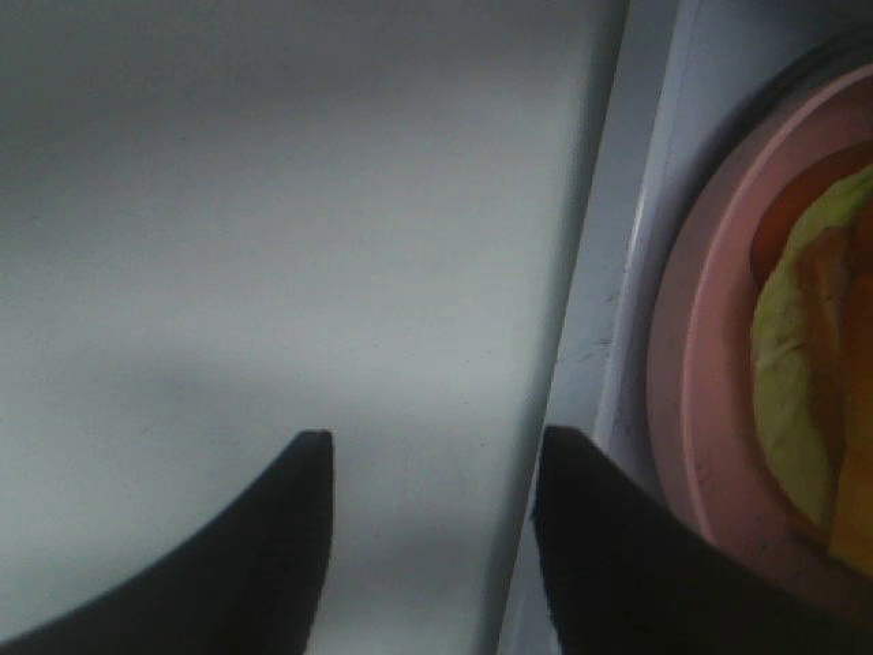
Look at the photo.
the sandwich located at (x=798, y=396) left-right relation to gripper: Right
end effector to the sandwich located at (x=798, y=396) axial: 103 mm
